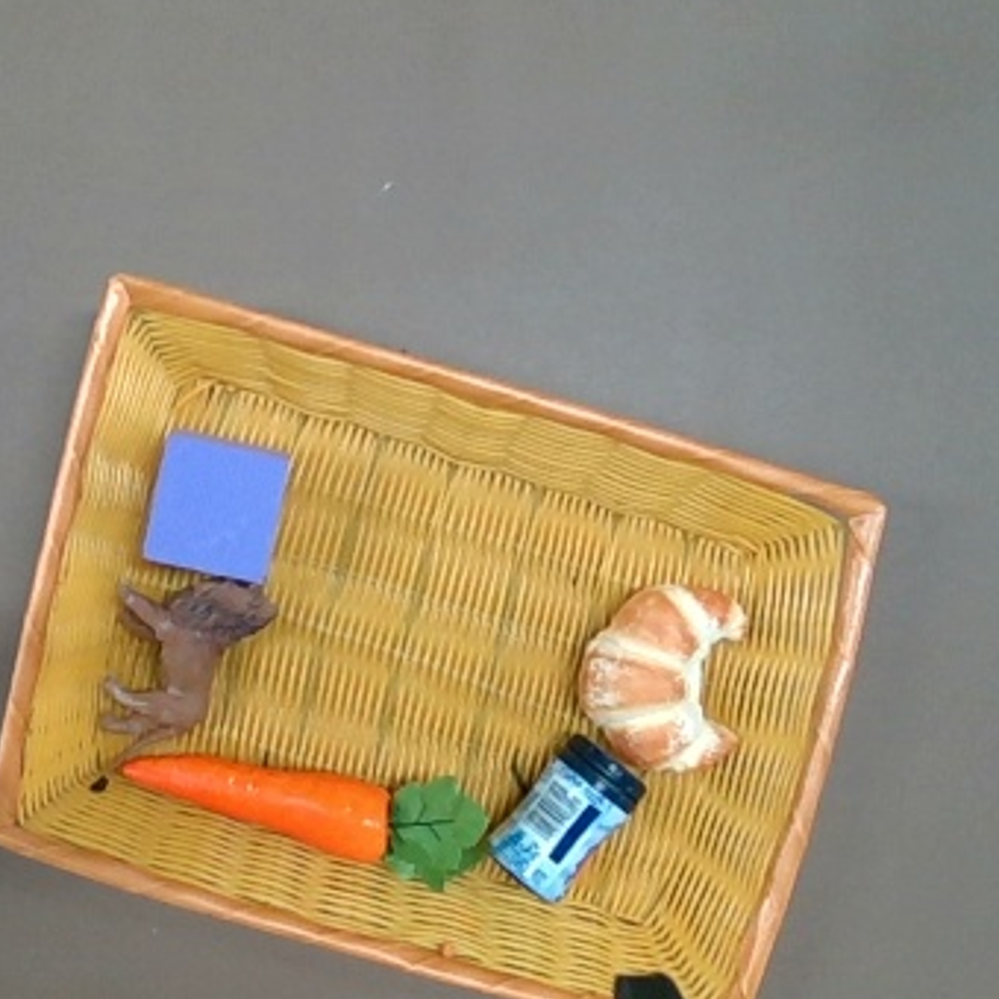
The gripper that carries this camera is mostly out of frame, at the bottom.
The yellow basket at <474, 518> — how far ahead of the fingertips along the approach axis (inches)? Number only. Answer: 17
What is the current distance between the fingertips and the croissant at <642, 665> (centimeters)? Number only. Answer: 42
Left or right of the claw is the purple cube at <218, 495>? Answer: left
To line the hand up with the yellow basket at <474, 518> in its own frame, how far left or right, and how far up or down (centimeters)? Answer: 7 right; 4 up
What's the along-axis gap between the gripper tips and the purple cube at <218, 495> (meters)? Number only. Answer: 0.38
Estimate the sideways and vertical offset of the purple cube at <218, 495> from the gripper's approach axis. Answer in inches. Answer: 2 left; 2 up
